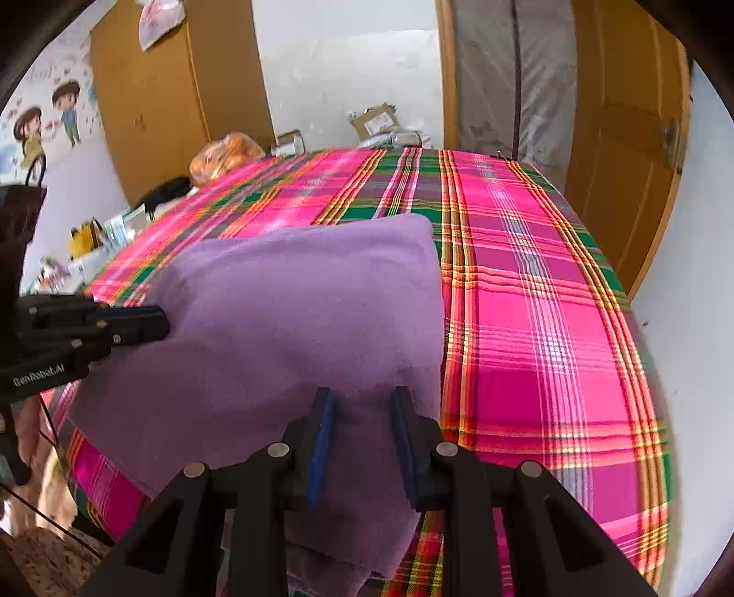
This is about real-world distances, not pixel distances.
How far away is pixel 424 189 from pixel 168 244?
0.383 meters

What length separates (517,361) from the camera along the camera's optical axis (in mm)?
154

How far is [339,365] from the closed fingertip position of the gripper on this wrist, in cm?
2.0

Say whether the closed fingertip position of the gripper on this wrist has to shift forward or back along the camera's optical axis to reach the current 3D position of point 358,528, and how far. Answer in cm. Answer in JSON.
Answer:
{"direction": "back", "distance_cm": 3.7}

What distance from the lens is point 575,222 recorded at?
0.899 ft

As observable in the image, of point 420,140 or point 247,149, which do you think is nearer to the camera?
point 247,149

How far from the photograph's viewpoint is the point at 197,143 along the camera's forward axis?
0.876m

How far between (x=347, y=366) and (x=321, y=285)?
0.184ft

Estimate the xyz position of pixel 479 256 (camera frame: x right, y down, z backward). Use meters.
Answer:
(0.102, -0.055, -0.232)

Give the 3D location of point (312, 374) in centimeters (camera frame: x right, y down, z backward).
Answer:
(-2.5, 2.8, -13.5)

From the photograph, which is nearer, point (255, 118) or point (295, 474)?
point (295, 474)

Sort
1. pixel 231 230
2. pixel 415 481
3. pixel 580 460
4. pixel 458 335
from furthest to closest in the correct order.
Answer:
pixel 231 230, pixel 458 335, pixel 580 460, pixel 415 481

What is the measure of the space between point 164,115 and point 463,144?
160.6 cm

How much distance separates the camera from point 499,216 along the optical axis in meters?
0.286

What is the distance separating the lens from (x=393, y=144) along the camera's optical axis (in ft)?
3.573

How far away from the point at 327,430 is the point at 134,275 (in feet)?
1.277

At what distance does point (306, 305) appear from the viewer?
159mm

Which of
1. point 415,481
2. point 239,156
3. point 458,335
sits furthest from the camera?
point 239,156

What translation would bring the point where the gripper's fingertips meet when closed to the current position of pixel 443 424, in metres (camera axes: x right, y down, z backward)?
(0.040, 0.018, -0.006)

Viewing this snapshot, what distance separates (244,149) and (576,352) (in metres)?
1.059

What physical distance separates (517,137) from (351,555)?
1892 mm

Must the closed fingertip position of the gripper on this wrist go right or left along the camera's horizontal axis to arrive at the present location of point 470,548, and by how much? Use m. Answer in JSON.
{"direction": "right", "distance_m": 0.021}

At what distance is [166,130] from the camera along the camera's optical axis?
2.682ft

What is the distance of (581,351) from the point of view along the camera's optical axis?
0.493 ft

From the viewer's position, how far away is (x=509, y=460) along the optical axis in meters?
0.114

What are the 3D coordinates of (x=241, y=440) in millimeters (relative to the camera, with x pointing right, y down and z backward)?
(-59, 59, -119)

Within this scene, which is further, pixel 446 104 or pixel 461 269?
pixel 446 104
